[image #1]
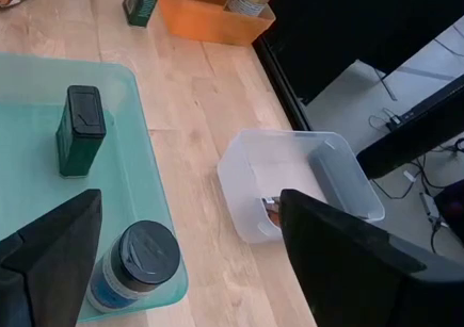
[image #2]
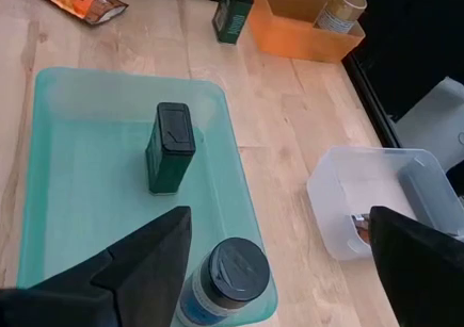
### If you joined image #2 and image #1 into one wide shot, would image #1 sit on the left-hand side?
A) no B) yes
A)

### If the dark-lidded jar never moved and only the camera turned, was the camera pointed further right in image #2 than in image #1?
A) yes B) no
B)

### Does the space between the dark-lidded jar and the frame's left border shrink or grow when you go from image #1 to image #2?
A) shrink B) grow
B)

